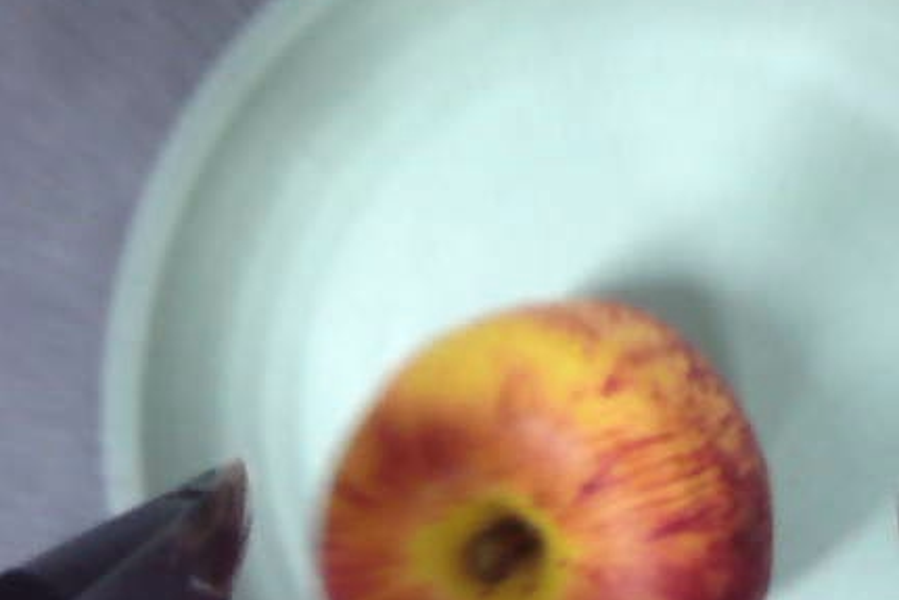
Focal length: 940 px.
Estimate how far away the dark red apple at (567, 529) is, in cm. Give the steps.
Real size ≈ 6.3 cm
Edges: (324, 595), (768, 476)
Apparent size = √((768 - 324)² + (595 - 476)²) = 460 px
Depth = focal length × real size / apparent size = 940 × 6.3 / 460 = 12.9 cm
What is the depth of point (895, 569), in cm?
17.9
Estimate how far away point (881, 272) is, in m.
0.181
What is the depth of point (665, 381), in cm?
12.5
